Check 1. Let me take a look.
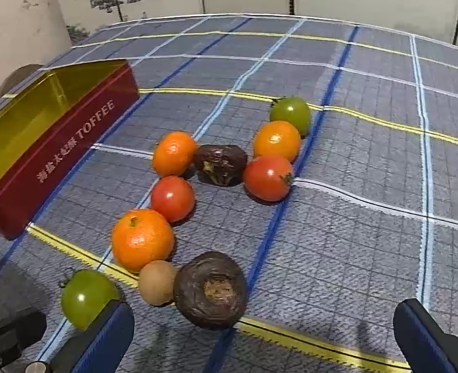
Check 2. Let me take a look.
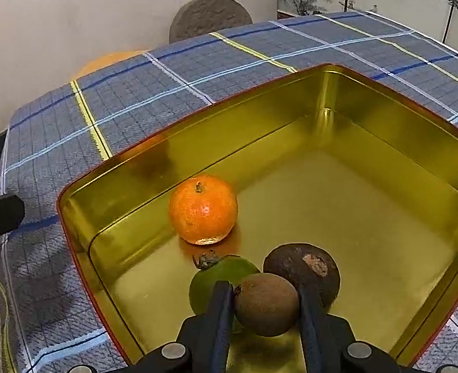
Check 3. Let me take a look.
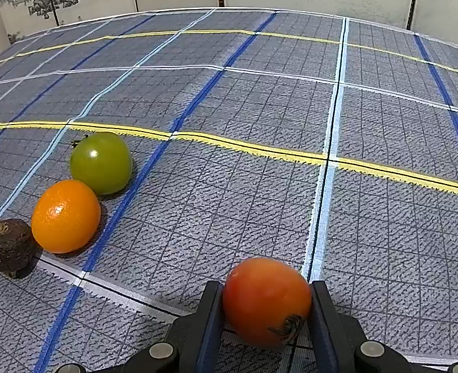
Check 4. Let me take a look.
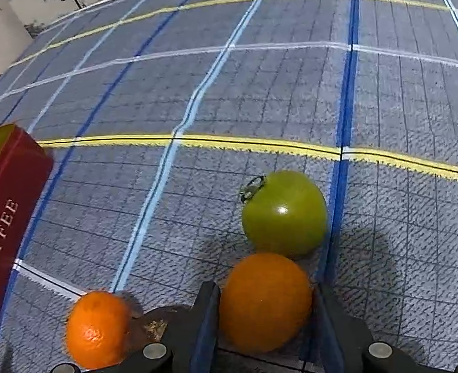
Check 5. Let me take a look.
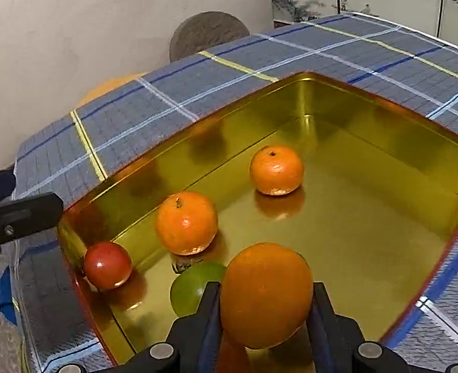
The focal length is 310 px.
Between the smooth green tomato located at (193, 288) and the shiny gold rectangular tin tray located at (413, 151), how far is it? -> 18.6 cm
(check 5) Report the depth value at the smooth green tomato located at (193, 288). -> 14.7 cm
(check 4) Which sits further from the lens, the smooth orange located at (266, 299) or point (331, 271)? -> point (331, 271)
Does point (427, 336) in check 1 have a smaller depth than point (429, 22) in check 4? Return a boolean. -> true
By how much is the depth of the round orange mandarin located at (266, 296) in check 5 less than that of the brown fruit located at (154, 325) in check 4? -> 2.1 cm
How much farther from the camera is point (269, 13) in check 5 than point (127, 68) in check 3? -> 132.1 cm
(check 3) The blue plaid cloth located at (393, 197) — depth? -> 15.5 cm
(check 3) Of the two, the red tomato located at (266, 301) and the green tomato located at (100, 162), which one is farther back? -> the green tomato
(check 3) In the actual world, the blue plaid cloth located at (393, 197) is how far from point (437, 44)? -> 34.3 cm
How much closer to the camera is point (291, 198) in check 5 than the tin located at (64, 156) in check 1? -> 5.6 cm
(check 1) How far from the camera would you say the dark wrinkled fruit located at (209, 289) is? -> 15.2 cm
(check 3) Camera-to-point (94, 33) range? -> 44.8 cm
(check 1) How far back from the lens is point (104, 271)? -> 19.7 cm
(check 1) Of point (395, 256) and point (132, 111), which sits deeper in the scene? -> point (132, 111)
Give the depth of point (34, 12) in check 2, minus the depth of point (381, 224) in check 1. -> 86.7 cm
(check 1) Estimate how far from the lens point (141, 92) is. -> 37.7 cm
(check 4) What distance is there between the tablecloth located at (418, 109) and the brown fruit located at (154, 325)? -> 18.5 cm
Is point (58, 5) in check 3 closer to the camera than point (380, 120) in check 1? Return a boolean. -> false
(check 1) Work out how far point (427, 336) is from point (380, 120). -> 24.4 cm
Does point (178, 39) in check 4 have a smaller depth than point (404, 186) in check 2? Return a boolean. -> false
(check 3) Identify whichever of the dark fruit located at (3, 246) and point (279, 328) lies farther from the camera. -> the dark fruit located at (3, 246)
